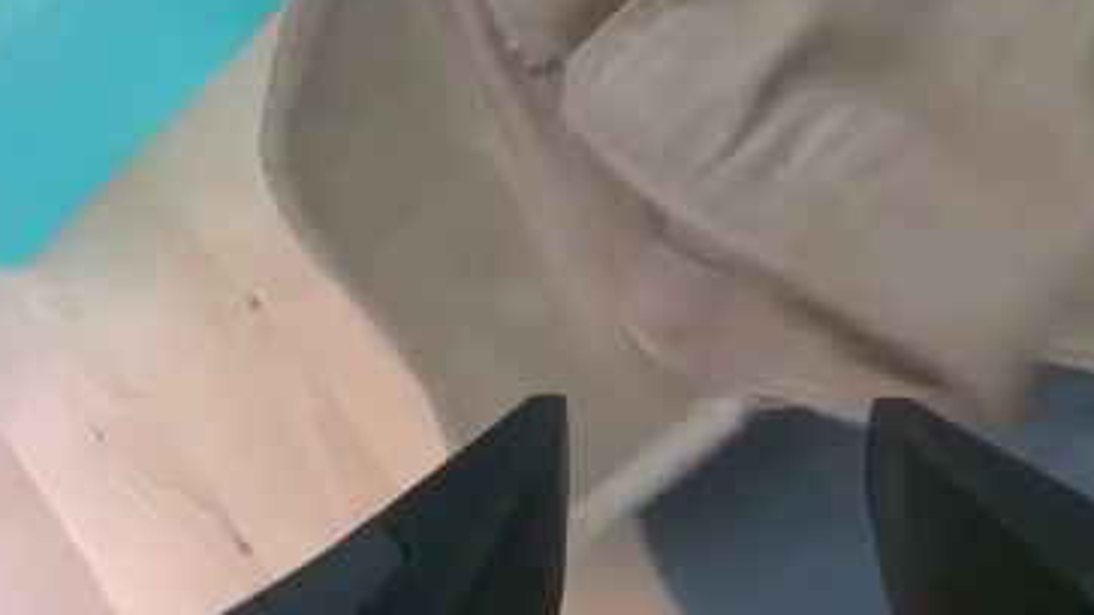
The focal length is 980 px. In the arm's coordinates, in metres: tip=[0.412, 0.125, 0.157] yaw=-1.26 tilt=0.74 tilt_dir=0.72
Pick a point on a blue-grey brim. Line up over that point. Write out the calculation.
Blue-grey brim: pixel (803, 568)
Spot straight below the gripper: (846, 507)
Error right in the picture: about -0.009 m
Error up in the picture: about -0.011 m
Picture right, in the arm's axes = (cos(yaw), sin(yaw)) = (cos(-1.26), sin(-1.26)) = (0.306, -0.952)
Picture up, in the arm's axes = (-sin(yaw), cos(yaw)) = (0.952, 0.306)
Move = error right * picture right + error up * picture up = -0.009 * (0.306, -0.952) + (-0.011) * (0.952, 0.306) = (-0.013, 0.005) m
Target = tip + move = (0.412, 0.125) + (-0.013, 0.005) = (0.399, 0.130) m
Distance to move = sqrt((-0.013)^2 + 0.005^2) = 0.014 m
Lined up to begin with (within 0.02 m)? 0.014 < 0.02, so yes
